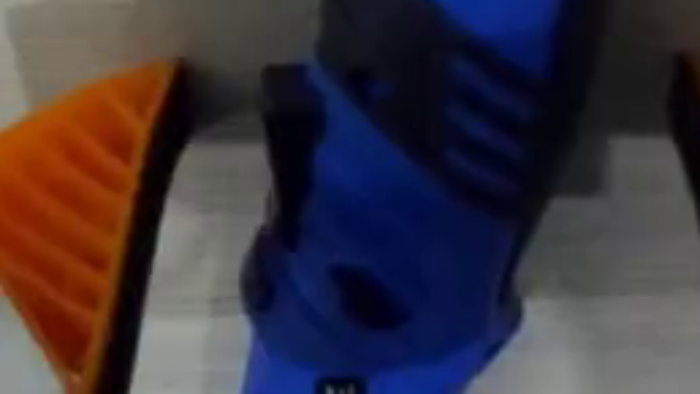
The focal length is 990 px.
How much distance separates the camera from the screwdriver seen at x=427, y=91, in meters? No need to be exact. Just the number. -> 0.18
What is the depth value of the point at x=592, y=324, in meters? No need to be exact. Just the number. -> 0.24
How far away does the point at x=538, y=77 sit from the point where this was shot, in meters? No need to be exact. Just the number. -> 0.17
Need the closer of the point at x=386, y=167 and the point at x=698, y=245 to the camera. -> point at x=386, y=167
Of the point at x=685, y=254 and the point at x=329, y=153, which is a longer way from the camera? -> point at x=685, y=254
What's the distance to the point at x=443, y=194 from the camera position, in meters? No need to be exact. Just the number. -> 0.19
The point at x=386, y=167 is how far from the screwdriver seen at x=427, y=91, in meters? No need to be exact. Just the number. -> 0.02
